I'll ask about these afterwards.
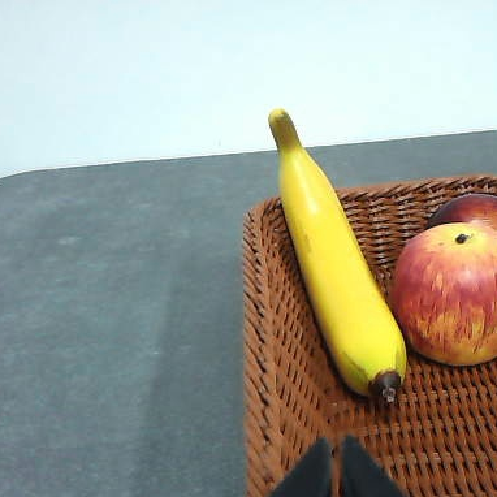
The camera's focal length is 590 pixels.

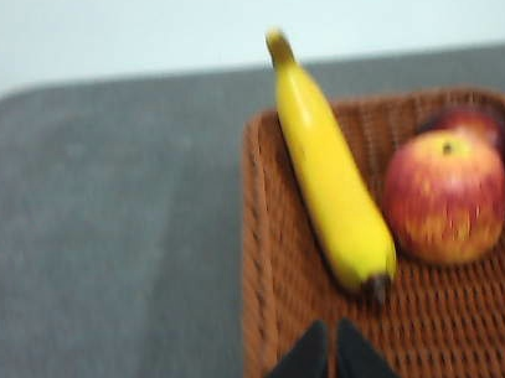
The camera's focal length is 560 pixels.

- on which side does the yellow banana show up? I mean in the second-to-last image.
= right
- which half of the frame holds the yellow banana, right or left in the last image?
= right
